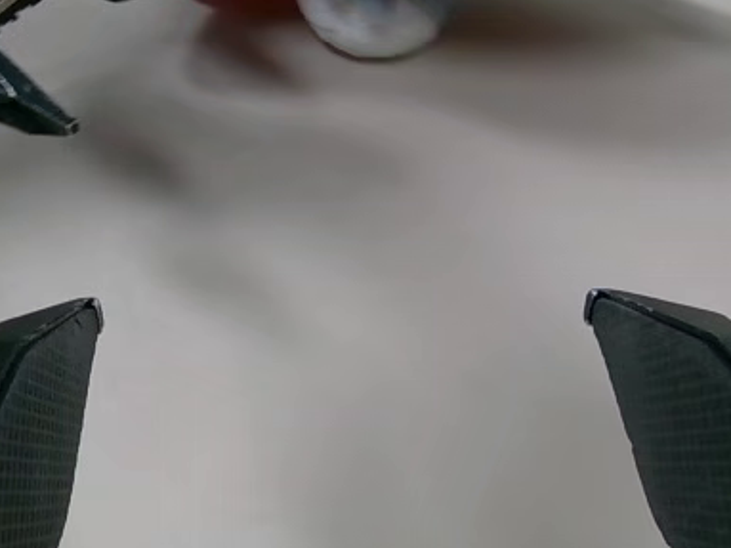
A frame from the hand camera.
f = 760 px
[request] The surface at x=638, y=369 or the surface at x=191, y=54: which one is farther away from the camera?
[A] the surface at x=191, y=54 [B] the surface at x=638, y=369
[reply] [A] the surface at x=191, y=54
[request] Please compute the straight-line distance between the surface at x=638, y=369 and the surface at x=191, y=54.
[A] 0.964 meters [B] 0.564 meters [C] 0.330 meters
[reply] [C] 0.330 meters
[request] Where along the depth axis is the surface at x=0, y=478, counting from the camera?
[A] 0.066 meters [B] 0.030 meters
[reply] [A] 0.066 meters
